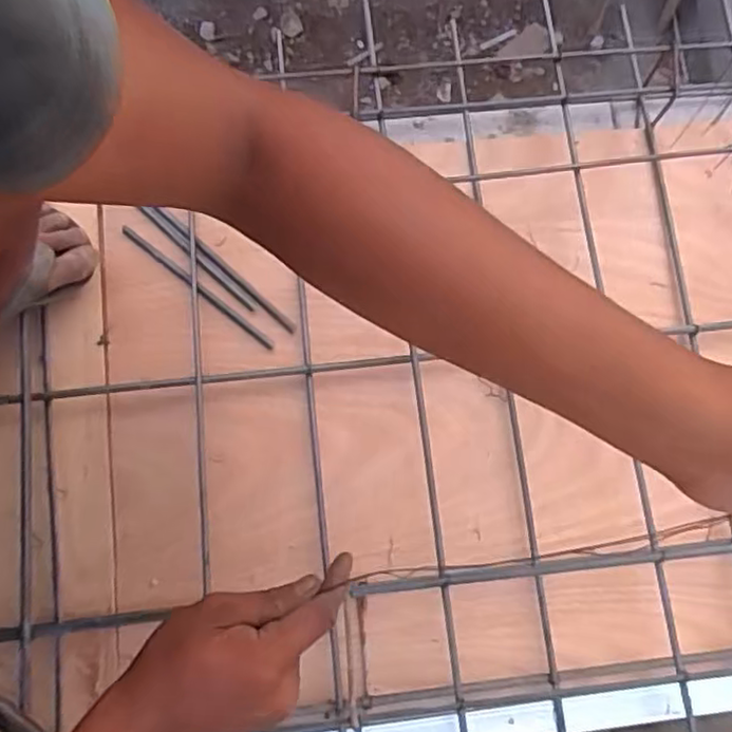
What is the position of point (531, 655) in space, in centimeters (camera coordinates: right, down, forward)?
(15.8, 27.6, 65.3)

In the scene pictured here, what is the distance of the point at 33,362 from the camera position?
683mm

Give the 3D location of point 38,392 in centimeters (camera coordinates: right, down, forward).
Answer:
(-32.0, 2.6, 67.0)

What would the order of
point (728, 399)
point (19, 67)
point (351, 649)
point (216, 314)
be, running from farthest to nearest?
point (216, 314)
point (351, 649)
point (728, 399)
point (19, 67)

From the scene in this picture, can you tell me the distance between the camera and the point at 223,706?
375mm

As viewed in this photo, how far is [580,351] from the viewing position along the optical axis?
0.28m

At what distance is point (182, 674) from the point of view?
37.3 cm

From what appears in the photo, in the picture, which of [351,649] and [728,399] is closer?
[728,399]

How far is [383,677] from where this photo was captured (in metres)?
0.64

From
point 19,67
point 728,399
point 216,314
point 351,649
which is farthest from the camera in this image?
point 216,314

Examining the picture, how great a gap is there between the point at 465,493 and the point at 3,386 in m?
0.46

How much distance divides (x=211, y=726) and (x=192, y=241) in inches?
19.53

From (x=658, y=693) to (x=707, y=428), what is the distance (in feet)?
1.60

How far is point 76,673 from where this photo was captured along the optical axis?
2.072ft

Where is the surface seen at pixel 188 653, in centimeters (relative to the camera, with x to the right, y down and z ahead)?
(-9.8, 15.8, 37.8)

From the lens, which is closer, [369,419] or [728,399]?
[728,399]

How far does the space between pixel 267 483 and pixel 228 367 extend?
0.407ft

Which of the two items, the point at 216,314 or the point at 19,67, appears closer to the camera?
the point at 19,67

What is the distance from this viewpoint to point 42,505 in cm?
66.5

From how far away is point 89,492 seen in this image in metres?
0.67

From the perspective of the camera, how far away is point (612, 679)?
62.1cm

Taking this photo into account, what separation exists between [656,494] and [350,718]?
1.212 ft

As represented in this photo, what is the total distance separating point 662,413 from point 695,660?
0.50 metres
